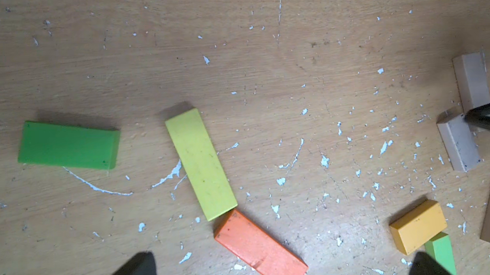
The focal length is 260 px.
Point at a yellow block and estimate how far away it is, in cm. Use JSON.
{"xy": [185, 127], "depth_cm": 22.5}
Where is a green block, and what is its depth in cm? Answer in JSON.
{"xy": [53, 145], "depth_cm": 19.8}
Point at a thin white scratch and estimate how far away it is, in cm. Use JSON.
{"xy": [92, 185], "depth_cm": 21.4}
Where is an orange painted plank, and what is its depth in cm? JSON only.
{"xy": [240, 235], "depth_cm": 23.1}
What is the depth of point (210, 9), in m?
0.250
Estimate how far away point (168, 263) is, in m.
0.226
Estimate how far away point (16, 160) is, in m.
0.201
